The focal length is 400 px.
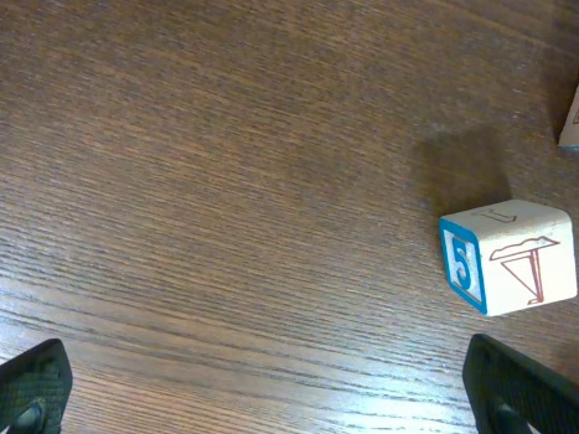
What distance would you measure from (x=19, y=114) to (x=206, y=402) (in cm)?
13.6

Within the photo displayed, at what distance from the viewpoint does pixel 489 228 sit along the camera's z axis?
135 millimetres

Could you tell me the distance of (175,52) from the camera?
0.142 metres

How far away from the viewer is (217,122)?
0.148 metres

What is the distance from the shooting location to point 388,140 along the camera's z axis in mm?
154

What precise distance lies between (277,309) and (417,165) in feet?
0.259

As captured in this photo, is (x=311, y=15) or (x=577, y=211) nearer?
(x=311, y=15)

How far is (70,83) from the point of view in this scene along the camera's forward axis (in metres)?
0.141

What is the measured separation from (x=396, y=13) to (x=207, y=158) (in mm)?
86

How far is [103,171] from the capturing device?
0.487 ft

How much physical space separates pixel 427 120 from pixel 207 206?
89 mm

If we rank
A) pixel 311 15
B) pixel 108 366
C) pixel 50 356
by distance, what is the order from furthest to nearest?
pixel 108 366, pixel 311 15, pixel 50 356

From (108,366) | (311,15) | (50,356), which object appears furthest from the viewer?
(108,366)

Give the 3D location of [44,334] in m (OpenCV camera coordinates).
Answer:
(-0.101, 0.048, 0.159)

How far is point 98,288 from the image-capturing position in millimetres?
157

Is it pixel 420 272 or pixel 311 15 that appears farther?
pixel 420 272

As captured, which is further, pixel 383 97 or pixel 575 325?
pixel 575 325

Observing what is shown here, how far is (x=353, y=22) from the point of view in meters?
0.144

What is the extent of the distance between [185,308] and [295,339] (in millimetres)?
47

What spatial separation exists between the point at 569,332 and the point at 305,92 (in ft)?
0.492

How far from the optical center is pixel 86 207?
0.151 metres

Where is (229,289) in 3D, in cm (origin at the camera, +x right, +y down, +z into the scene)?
(-2.4, 2.9, 16.1)

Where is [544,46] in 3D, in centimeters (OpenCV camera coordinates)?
(9.3, -6.2, 15.1)
